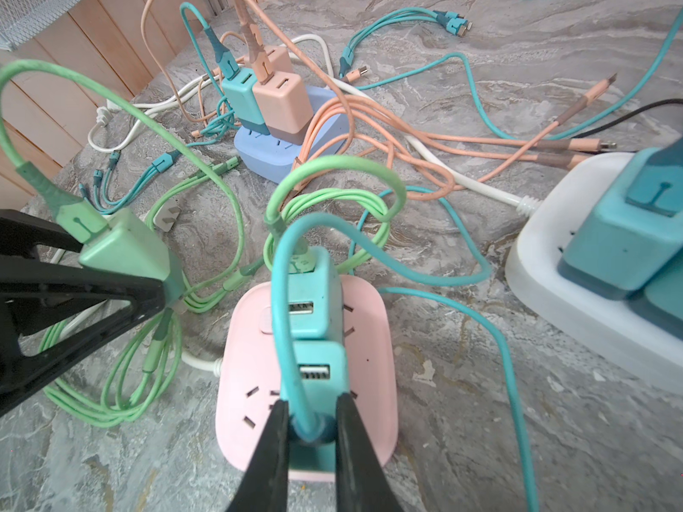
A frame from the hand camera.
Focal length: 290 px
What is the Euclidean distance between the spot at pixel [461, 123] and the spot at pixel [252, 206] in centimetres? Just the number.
19.8
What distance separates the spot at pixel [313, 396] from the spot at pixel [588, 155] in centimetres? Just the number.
21.9
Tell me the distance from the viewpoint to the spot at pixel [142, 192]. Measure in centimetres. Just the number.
31.9
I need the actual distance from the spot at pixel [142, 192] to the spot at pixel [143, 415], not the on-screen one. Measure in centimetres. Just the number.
24.2
